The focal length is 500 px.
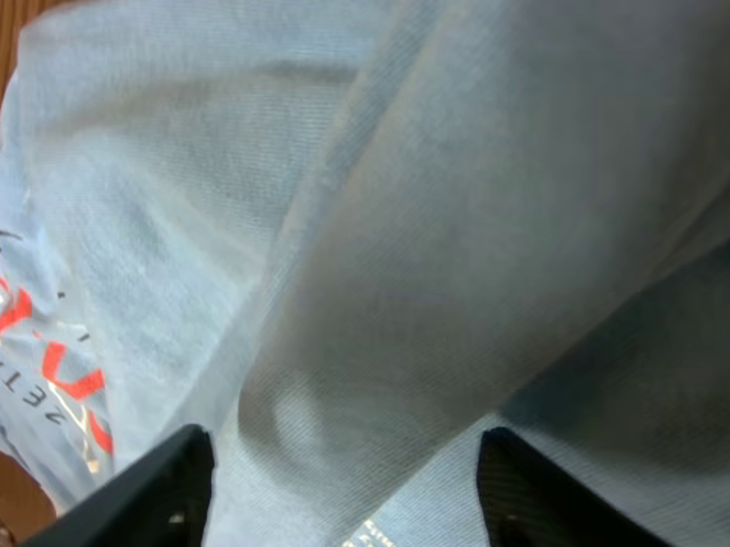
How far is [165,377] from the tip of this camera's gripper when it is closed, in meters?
0.080

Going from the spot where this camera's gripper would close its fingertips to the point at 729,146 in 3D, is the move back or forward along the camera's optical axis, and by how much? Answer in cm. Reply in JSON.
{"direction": "back", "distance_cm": 2.4}

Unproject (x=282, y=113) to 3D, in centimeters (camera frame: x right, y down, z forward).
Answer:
(-1.6, -3.1, 9.6)

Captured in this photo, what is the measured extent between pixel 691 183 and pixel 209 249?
3.78 inches

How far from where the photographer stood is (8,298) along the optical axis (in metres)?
0.209

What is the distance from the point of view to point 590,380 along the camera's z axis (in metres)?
0.095

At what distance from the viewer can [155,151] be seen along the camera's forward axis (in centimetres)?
10.7

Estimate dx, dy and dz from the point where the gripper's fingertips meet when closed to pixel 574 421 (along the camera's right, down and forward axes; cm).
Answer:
(4.5, -0.5, 0.4)

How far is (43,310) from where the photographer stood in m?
0.186

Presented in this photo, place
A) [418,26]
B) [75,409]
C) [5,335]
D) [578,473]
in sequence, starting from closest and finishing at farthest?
[418,26] < [578,473] < [5,335] < [75,409]

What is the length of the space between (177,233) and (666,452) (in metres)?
0.113

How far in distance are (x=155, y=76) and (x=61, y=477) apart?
0.297m

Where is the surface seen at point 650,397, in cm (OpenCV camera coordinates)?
(5.2, 2.2, 9.1)

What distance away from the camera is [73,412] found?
0.256 meters

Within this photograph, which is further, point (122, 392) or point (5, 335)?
point (5, 335)

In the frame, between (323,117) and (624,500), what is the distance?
0.316ft

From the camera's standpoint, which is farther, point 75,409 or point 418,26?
point 75,409

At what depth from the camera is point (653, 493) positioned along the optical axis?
0.098 meters

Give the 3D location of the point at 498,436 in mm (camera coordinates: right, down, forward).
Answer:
(24, 30, 90)

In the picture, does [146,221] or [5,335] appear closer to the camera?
[146,221]

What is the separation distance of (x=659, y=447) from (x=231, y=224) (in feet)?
0.313

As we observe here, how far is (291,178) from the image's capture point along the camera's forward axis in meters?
0.098

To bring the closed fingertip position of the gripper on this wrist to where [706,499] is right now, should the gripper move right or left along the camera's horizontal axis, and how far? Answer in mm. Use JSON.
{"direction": "right", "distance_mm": 68}

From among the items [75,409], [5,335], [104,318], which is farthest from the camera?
[75,409]

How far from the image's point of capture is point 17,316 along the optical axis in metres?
0.198

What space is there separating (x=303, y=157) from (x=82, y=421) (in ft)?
0.733

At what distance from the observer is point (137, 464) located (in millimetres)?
73
